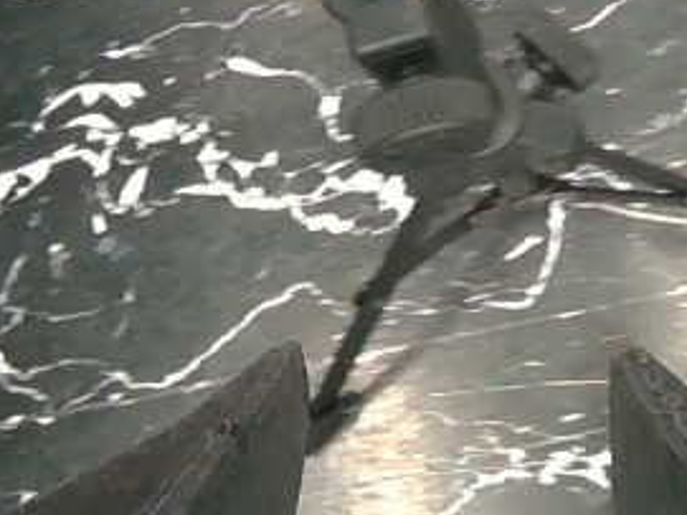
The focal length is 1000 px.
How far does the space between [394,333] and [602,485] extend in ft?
0.250

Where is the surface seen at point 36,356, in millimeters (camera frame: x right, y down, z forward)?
(-99, 32, 341)

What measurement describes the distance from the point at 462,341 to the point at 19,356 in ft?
0.489

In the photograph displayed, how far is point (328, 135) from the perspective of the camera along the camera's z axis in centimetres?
32.1

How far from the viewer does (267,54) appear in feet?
1.088

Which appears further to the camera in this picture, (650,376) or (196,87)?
(196,87)

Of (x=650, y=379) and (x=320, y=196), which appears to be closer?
(x=650, y=379)

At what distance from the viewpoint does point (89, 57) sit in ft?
1.153

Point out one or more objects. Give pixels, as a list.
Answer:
- tripod stand (490, 143)

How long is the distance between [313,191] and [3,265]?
0.111 meters

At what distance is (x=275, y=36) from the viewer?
1.088ft

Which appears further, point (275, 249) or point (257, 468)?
point (275, 249)

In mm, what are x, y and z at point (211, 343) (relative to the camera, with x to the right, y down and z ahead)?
(-41, 27, 323)

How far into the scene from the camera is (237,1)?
13.29 inches

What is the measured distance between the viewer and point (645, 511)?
115mm

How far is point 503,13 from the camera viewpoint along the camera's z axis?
30.9cm

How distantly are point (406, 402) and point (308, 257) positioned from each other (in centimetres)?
5.5

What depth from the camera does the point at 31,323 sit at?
343 mm
